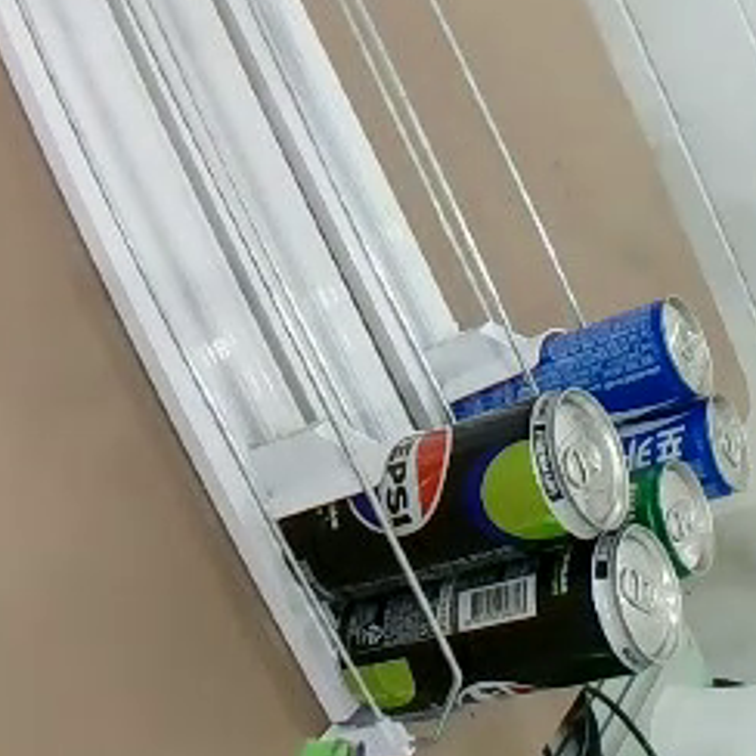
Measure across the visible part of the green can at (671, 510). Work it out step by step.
Actual span ≈ 4.8 cm
Opposite edges: (659, 466), (689, 573)
Apparent span = √((689 − 659)² + (573 − 466)²) = 111 px
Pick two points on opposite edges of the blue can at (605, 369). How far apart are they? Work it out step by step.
Actual span ≈ 13.7 cm
Opposite edges: (453, 410), (707, 342)
Apparent span = √((707 − 453)² + (410 − 342)²) = 263 px
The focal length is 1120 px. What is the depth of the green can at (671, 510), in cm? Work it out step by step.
Distance from the camera = focal length × actual span ÷ apparent span = 1120 × 4.8 ÷ 111 = 48.4 cm
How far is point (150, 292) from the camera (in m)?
0.429
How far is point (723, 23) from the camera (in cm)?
187.8
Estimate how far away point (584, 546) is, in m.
0.400
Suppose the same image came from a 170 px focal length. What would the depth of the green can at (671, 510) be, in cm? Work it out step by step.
Distance from the camera = focal length × actual span ÷ apparent span = 170 × 4.8 ÷ 111 = 7.4 cm
